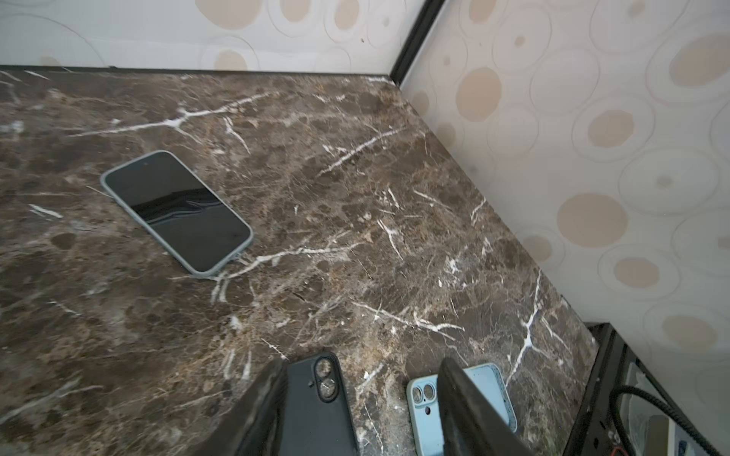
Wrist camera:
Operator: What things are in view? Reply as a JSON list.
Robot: ["phone with dark screen", "black phone case", "light blue phone case", "brown marble-patterned surface", "wall with circle pattern", "black cable", "gripper fingers"]
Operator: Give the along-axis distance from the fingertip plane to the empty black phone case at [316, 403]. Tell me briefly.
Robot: Something like 91 mm.
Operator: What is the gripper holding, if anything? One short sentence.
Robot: The gripper's fingers are apart and it doesn't appear to be holding anything.
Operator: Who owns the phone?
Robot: Can't tell from the photo.
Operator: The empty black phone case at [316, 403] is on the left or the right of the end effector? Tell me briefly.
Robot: From what I can see, left.
